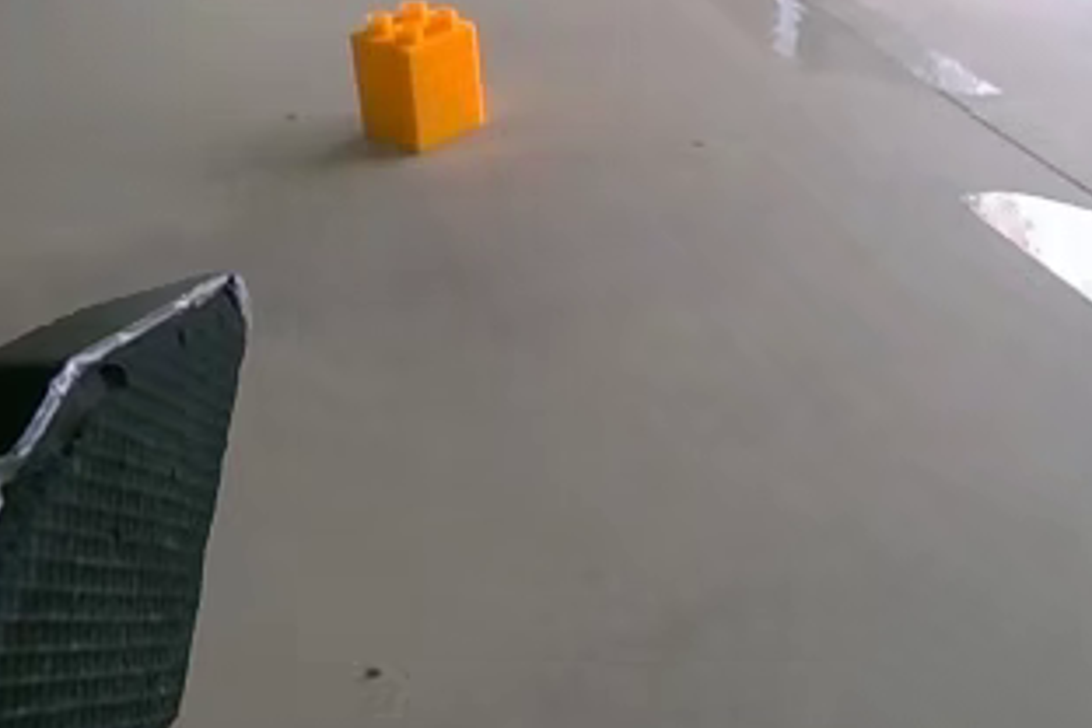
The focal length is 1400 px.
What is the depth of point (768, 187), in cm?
44.3
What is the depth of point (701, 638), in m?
0.268
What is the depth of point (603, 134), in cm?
48.7
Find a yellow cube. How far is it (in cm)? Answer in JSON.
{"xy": [418, 71], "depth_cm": 46.8}
